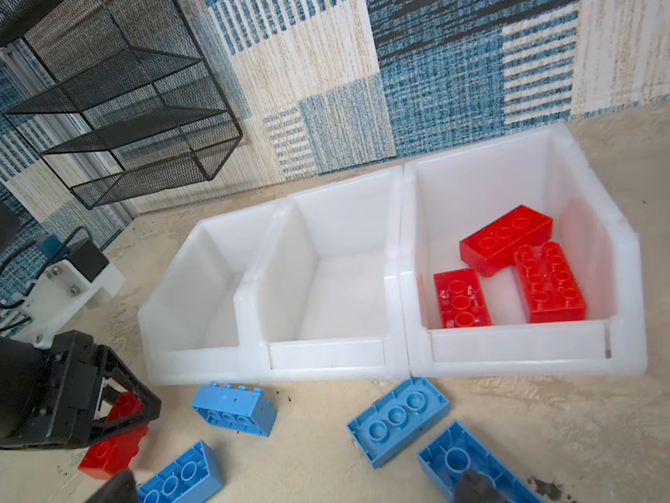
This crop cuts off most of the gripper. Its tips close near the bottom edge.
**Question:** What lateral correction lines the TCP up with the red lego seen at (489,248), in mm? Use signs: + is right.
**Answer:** +160

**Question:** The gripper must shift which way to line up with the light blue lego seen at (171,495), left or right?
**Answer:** left

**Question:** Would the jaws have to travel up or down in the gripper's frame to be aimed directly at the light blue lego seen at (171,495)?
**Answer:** down

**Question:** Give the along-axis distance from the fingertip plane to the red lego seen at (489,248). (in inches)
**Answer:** 8.3

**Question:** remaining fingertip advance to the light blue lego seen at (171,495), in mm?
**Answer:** 107

